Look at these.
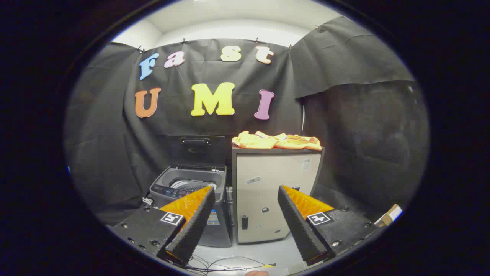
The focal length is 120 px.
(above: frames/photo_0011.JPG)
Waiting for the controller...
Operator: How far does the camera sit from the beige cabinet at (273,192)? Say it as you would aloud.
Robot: forty-seven centimetres
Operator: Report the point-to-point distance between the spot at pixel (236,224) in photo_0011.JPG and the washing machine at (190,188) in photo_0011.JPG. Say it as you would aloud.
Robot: thirty-five centimetres
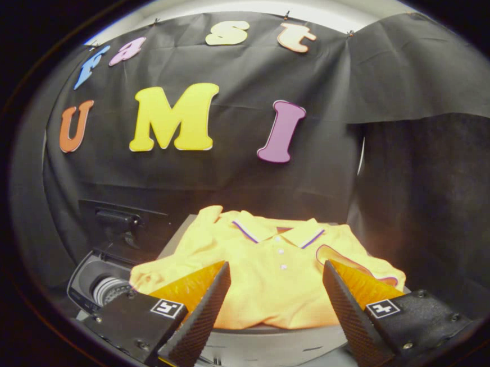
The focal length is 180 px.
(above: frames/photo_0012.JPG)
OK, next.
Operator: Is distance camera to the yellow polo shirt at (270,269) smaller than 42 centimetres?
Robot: yes
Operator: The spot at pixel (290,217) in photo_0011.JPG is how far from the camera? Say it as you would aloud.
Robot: nine centimetres
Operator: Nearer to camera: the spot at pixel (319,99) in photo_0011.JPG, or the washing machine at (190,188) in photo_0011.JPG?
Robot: the washing machine at (190,188) in photo_0011.JPG
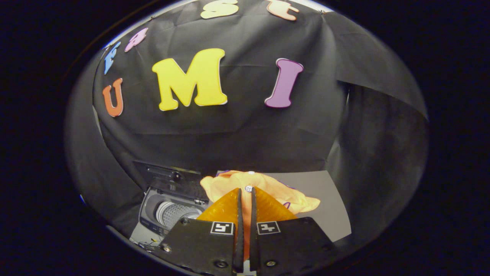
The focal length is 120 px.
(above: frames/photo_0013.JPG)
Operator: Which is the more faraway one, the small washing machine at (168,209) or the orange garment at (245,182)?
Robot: the small washing machine
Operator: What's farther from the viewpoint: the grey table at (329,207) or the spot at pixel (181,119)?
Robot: the spot at pixel (181,119)
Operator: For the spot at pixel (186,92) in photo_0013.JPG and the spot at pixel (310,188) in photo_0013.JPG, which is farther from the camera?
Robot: the spot at pixel (186,92) in photo_0013.JPG
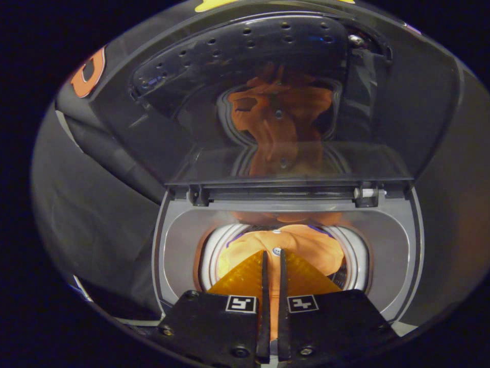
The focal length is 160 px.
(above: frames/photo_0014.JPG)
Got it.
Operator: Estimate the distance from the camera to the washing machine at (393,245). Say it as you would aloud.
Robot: twelve centimetres
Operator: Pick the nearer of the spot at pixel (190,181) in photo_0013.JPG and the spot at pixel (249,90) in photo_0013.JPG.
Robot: the spot at pixel (190,181) in photo_0013.JPG
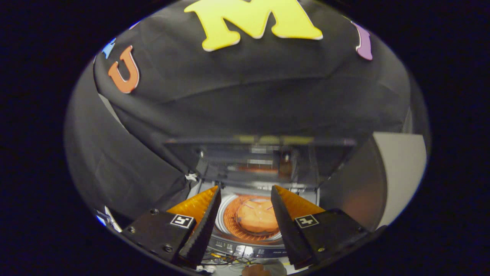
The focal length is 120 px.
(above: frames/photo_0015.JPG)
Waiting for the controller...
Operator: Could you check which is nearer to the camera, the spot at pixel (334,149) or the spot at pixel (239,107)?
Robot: the spot at pixel (334,149)
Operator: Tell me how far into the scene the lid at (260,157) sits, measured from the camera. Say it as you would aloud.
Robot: nineteen centimetres
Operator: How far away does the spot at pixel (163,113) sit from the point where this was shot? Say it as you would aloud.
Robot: fifty-five centimetres
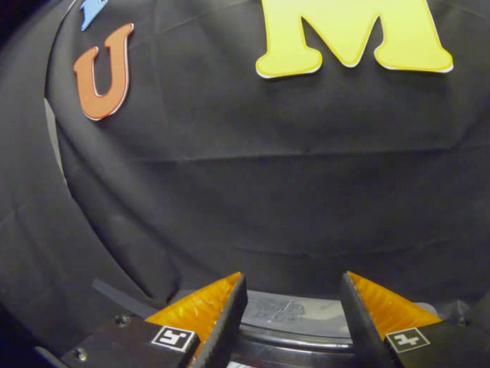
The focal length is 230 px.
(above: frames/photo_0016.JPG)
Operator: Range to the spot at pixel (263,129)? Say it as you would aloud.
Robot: forty-four centimetres
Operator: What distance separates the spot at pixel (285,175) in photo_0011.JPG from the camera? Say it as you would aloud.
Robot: forty-five centimetres
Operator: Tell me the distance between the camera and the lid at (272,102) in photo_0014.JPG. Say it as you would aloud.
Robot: eleven centimetres
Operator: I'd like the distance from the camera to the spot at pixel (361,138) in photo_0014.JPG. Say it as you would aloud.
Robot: eleven centimetres
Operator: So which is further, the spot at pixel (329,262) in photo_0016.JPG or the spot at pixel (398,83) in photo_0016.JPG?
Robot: the spot at pixel (329,262) in photo_0016.JPG
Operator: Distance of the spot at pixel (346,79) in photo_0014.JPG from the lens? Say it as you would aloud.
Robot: seven centimetres
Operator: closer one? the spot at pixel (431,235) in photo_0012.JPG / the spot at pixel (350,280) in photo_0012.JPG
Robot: the spot at pixel (350,280) in photo_0012.JPG
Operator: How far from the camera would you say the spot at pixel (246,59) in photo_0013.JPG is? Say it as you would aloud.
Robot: forty centimetres
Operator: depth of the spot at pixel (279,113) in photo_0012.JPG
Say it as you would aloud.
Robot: sixty-five centimetres
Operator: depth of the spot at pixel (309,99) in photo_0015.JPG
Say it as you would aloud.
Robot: forty-three centimetres
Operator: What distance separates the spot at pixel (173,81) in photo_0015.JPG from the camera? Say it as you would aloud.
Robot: thirty-eight centimetres
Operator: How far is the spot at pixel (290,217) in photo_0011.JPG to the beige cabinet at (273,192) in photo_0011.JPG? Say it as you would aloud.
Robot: forty-two centimetres
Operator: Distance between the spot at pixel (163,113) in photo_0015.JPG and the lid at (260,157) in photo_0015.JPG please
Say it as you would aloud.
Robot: sixty-four centimetres
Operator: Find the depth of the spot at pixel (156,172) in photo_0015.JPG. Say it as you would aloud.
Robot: eighty-one centimetres
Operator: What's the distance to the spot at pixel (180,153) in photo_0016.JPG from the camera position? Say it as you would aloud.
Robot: fifty-five centimetres
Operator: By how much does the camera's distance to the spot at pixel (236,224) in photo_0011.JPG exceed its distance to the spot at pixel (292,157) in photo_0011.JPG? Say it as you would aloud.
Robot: eight centimetres
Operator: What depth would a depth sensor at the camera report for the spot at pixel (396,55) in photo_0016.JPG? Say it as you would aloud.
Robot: twenty-six centimetres
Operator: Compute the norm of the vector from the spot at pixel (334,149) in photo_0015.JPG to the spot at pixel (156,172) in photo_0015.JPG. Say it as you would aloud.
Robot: one hundred seventeen centimetres
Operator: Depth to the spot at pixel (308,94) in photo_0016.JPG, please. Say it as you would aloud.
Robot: thirty-seven centimetres
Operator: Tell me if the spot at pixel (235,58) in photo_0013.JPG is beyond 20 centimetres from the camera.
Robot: yes
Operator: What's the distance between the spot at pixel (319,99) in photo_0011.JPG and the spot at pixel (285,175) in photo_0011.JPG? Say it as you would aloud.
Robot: seventy-three centimetres
